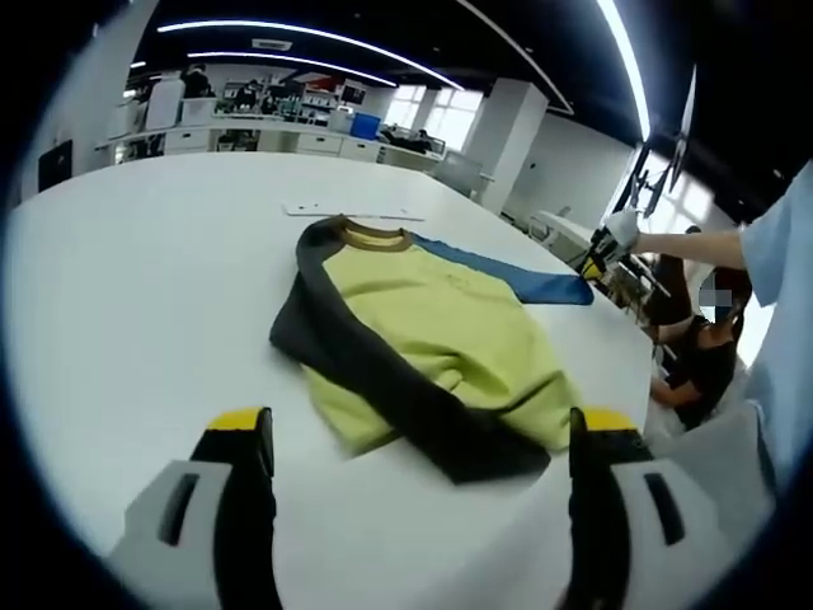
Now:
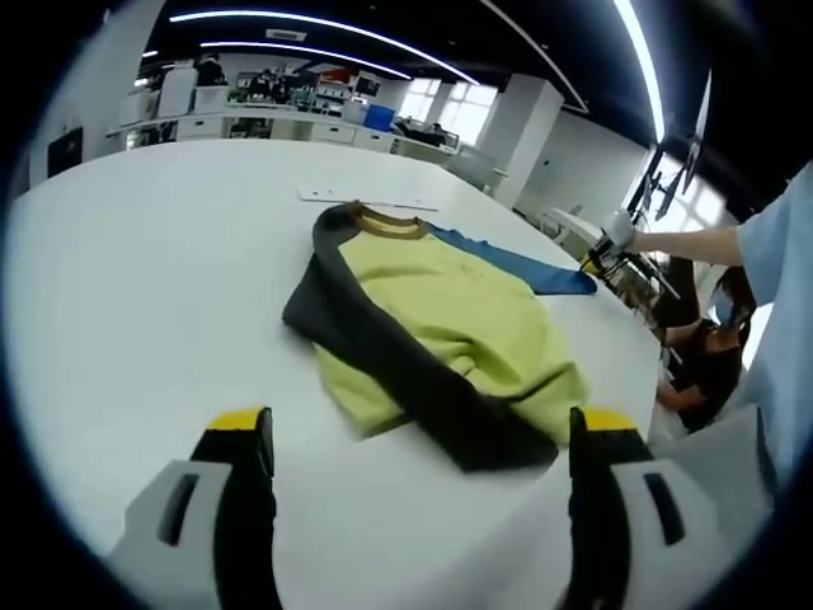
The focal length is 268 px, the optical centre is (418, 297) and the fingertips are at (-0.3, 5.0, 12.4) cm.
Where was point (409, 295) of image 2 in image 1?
[394, 309]
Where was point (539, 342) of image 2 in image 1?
[526, 352]
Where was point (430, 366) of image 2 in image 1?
[414, 382]
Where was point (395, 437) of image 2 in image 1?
[386, 453]
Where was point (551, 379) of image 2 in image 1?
[540, 388]
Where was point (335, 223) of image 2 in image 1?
[320, 238]
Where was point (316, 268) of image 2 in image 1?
[301, 287]
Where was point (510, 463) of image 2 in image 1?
[500, 473]
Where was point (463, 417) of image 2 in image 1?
[449, 431]
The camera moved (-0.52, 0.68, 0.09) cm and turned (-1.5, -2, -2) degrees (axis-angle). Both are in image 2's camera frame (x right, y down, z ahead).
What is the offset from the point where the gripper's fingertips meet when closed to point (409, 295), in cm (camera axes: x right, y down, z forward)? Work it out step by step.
Same point in image 1: (394, 309)
Lens distortion: small
With the camera's turn undone = (394, 309) rotated by (1.5, 2, 2) degrees = (403, 301)
Parallax in x = 403 − 409 = -6 px, too small to triangulate
Depth by eye ≈ 27.0 cm
Right of the camera = (x − centre x) × depth ÷ focal length = (409 − 418) × 27.0 ÷ 268 = -0.9 cm
Down from the camera = (y − centre y) × depth ÷ focal length = (295 − 297) × 27.0 ÷ 268 = -0.2 cm
From the fingertips = (right, down, depth) − fingertips = (-0.9, -0.2, 27.0) − (-0.3, 5.0, 12.4) = (-0.6, -5.2, 14.6) cm
Would closing now pinch that exact spot? no
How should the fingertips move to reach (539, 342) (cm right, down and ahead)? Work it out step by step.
Same point in image 1: (526, 352)
Lens distortion: small
With the camera's turn undone = (526, 352) rotated by (1.5, 2, 2) degrees = (535, 349)
Parallax in y = 349 − 342 = 7 px, too small to triangulate
Depth by eye ≈ 22.7 cm
Right of the camera ≈ 11.2 cm
Down from the camera ≈ 4.2 cm
From the fingertips = (right, down, depth) − fingertips = (11.2, 4.2, 22.7) − (-0.3, 5.0, 12.4) = (11.5, -0.8, 10.3) cm
Would closing now pinch that exact spot? no
